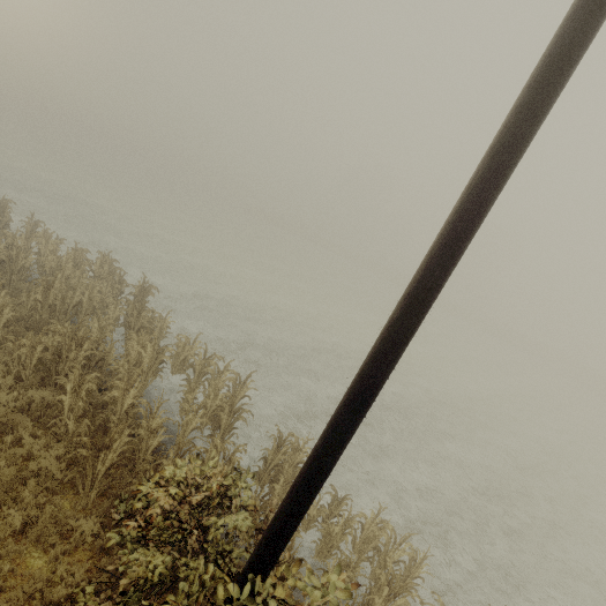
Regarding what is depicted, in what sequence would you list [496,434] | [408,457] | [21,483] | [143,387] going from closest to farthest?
[21,483] < [143,387] < [408,457] < [496,434]

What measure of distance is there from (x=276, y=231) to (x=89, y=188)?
110 feet

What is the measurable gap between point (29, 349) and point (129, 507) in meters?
4.81

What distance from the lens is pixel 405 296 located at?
297 centimetres

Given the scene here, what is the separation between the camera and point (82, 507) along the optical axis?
6929mm

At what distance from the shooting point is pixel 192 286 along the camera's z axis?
21.7 meters

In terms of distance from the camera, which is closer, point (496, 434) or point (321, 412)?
point (321, 412)

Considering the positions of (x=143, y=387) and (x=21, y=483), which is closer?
(x=21, y=483)

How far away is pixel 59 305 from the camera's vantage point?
11767mm

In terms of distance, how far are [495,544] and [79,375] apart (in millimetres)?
13312

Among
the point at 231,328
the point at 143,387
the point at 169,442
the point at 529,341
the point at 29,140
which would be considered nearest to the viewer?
the point at 169,442

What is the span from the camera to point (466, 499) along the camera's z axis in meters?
13.2

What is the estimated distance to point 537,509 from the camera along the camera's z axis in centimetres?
1469

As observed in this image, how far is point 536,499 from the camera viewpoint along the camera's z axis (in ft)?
50.7

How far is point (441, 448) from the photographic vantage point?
630 inches

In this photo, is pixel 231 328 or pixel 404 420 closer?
pixel 404 420

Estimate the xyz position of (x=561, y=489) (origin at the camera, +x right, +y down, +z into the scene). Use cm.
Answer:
(1235, 896, 1738)

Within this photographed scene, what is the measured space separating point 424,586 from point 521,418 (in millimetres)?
20217

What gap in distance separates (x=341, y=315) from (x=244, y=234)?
2327 cm
